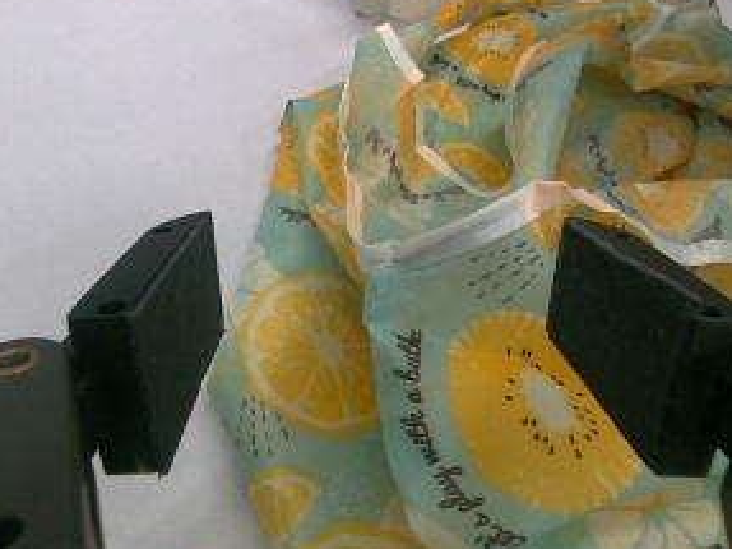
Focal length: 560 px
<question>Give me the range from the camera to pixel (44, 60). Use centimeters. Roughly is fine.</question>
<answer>I'd say 22 cm.</answer>
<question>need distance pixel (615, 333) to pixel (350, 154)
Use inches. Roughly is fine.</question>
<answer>Around 5 in, point to point.</answer>
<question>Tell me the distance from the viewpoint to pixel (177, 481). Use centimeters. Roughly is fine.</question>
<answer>Roughly 15 cm from the viewpoint.</answer>
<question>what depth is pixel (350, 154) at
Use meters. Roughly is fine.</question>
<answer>Looks like 0.19 m.</answer>
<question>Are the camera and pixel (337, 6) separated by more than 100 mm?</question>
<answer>yes</answer>
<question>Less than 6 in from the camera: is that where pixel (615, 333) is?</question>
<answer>yes</answer>
